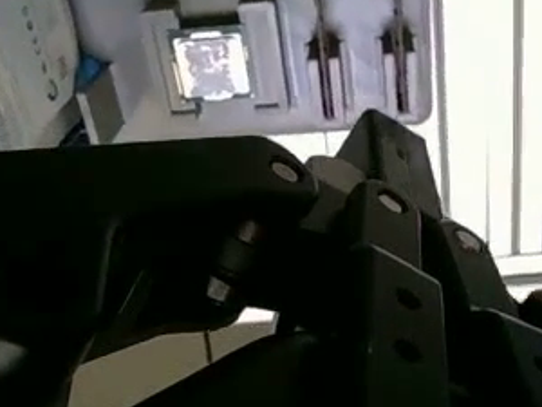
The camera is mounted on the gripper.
Taking depth into account, point x=392, y=261 and point x=47, y=8 are 0.274m apart.
Along the camera's viewing axis, point x=47, y=8 is 0.327m out.
Of point x=392, y=261 and point x=401, y=46, the camera is closer to point x=392, y=261.
The distance between the lens and point x=373, y=35 is 0.342m.
In the comparison between point x=35, y=100 and point x=201, y=402, the closer to the camera is point x=201, y=402.
The camera depth at point x=111, y=100 is 0.364m.
A straight line from point x=35, y=100 to point x=201, y=402 would be 0.263m long.
